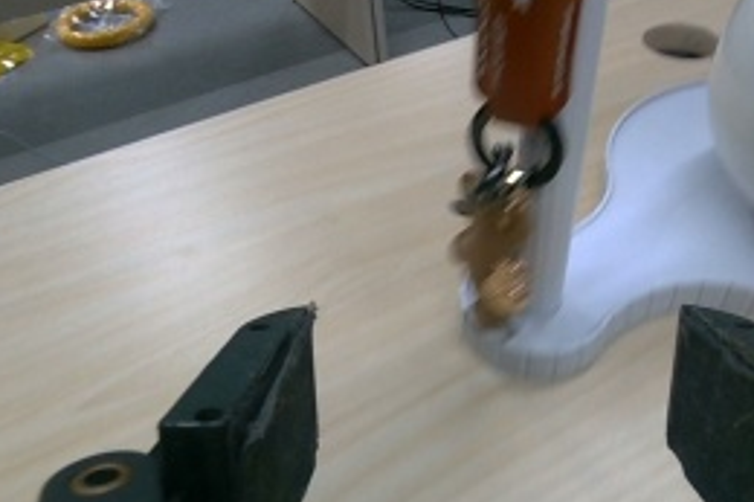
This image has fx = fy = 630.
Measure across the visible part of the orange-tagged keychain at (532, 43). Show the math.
True size ≈ 2.5 cm
Edges: (476, 41), (572, 46)
Size in pixels = √((572 - 476)² + (46 - 41)²) = 96 px
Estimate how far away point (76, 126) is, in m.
1.57
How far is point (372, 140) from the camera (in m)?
0.34
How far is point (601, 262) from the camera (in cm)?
25.8
